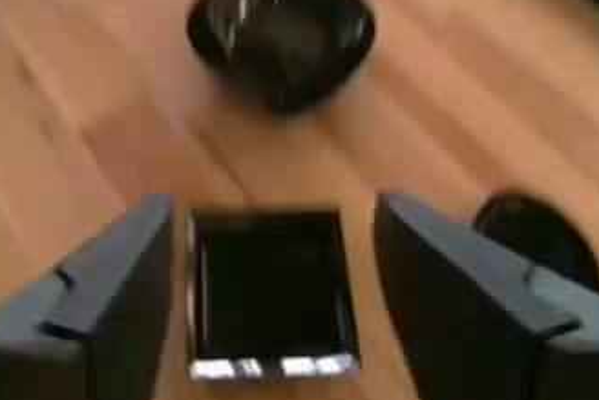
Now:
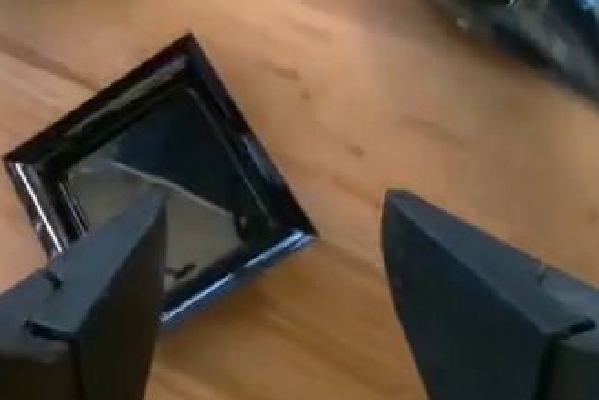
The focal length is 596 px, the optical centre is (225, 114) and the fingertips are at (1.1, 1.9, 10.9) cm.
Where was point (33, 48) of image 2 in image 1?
[225, 156]
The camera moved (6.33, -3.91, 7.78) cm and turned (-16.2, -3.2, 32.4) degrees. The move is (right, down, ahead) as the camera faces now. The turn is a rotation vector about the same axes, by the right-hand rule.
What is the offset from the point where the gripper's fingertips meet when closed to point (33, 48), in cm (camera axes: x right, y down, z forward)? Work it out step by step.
Same point in image 1: (225, 156)
Lens distortion: small
Without the rotation = (225, 156) rotated by (16.2, 3.2, -32.4) degrees = (233, -22)
Disparity in x = 233 - 33 = 200 px
Pixels from centre = 233 - 225 = 8 px
Depth = (focal length * move right - pixels from centre * move ahead) / disparity = (596 * 6.33 - 8 * 7.78) / 200 = (3772.68 - 62.24) / 200 = 3710.44 / 200 = 18.6 cm
Right of the camera = (x - centre x) * depth / focal length = (33 - 225) * 18.6 / 596 = -6.0 cm
Down from the camera = (y - centre y) * depth / focal length = (48 - 114) * 18.6 / 596 = -2.1 cm
Offset = (right, down, depth) - fingertips = (-6.0, -2.1, 18.6) - (1.1, 1.9, 10.9) = (-7.1, -4.0, 7.7) cm
Would the fingertips close on that exact spot? no
